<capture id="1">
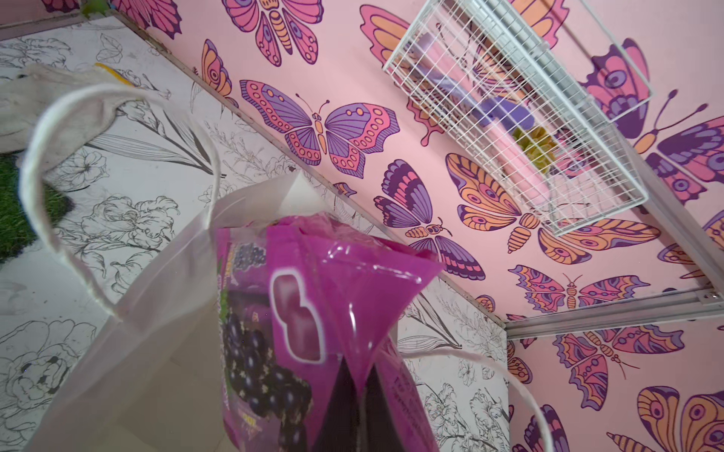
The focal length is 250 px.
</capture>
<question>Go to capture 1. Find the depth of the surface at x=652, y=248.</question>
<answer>45.9 cm</answer>
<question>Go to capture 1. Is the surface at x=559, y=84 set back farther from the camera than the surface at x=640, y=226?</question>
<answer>no</answer>
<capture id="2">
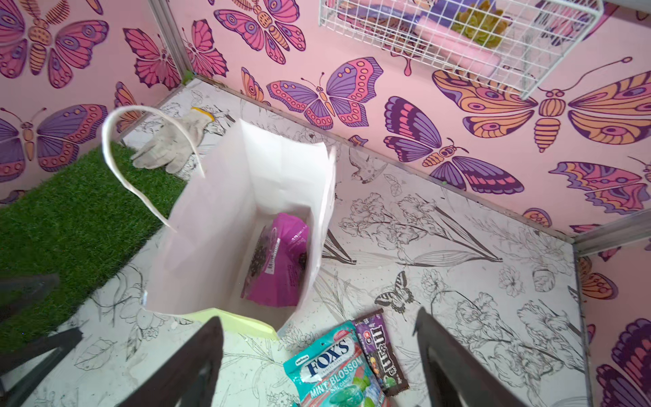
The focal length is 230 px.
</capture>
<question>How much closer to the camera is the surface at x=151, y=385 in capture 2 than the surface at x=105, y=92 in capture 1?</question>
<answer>33.7 cm</answer>
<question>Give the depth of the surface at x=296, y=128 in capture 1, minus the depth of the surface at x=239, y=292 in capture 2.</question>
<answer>12.2 cm</answer>
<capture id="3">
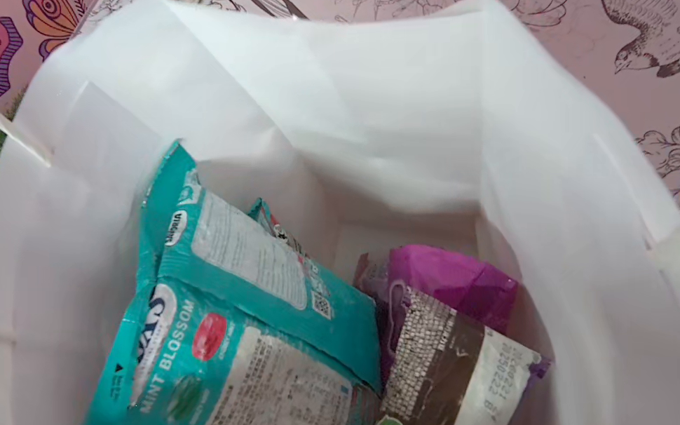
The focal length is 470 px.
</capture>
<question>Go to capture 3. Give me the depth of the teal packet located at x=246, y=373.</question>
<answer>18.2 cm</answer>
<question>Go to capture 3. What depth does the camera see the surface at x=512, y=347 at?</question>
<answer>17.9 cm</answer>
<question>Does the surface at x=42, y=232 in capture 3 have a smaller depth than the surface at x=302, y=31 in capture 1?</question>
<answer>yes</answer>
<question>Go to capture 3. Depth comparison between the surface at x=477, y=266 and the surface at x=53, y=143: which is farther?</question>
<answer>the surface at x=477, y=266</answer>
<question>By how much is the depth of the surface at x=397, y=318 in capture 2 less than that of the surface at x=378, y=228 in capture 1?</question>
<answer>17.9 cm</answer>
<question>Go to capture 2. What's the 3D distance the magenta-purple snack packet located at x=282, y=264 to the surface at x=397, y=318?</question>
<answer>26.7 cm</answer>
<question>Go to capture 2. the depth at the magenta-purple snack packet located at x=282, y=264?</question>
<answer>33.3 cm</answer>
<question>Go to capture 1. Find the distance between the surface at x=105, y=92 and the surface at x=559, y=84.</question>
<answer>65.7 cm</answer>
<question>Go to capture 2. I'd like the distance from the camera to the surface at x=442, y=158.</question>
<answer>57.9 cm</answer>
